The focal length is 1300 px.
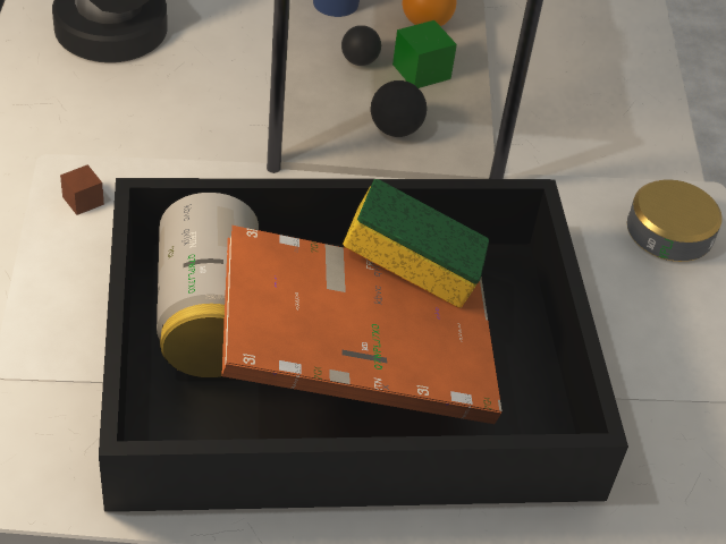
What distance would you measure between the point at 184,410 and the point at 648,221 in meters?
0.47

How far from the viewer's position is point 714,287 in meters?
1.23

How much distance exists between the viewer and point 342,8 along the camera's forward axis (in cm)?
145.1

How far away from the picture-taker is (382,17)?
4.812ft

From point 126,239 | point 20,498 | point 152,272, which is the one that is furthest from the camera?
point 152,272

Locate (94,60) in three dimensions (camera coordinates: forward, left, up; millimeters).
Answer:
(1382, 285, 225)

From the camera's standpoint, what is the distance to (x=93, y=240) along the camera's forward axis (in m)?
1.21

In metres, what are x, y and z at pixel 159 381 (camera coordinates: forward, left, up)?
(1.096, 0.172, -0.092)

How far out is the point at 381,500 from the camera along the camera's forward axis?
1028mm

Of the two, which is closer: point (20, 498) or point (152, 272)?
point (20, 498)

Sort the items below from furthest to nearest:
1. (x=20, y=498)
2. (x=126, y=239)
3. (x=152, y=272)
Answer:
(x=152, y=272), (x=126, y=239), (x=20, y=498)

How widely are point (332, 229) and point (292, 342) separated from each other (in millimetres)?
218

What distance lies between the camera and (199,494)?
100.1cm

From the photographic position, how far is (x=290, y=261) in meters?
1.08

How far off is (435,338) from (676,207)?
32.3 centimetres

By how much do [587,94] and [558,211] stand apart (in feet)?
0.94

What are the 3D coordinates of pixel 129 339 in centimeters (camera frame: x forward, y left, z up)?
(112.4, 20.2, -5.8)

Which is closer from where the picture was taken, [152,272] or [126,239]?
[126,239]

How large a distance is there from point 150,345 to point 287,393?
0.421 ft

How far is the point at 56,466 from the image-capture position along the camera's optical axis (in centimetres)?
103.4

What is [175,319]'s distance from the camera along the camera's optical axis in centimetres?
104.9

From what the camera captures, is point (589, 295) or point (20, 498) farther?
point (589, 295)

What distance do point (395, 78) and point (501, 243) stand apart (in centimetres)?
25.2
